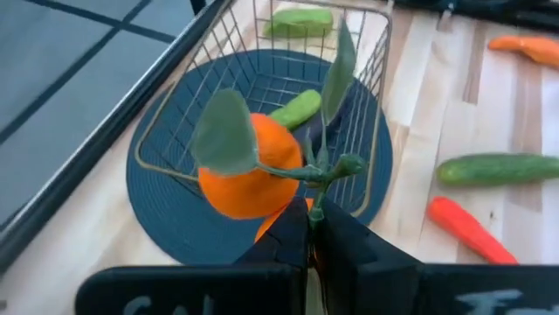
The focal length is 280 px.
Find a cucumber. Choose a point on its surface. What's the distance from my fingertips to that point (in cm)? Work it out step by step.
Where the fingertips would meet: pixel (308, 210), depth ≈ 11.0 cm
Cucumber: pixel (486, 169), depth ≈ 34.2 cm
Forward = object depth − fingertip depth = 34.2 − 11.0 = 23.2 cm
Right of the fingertips ≈ 23.9 cm
Down from the fingertips ≈ -0.8 cm
Straight-line distance = √(forward² + right² + down²) = √(23.2² + 23.9² + (-0.8)²) = 33.3 cm
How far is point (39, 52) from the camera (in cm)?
180.8
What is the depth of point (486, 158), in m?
0.348
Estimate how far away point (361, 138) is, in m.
0.410
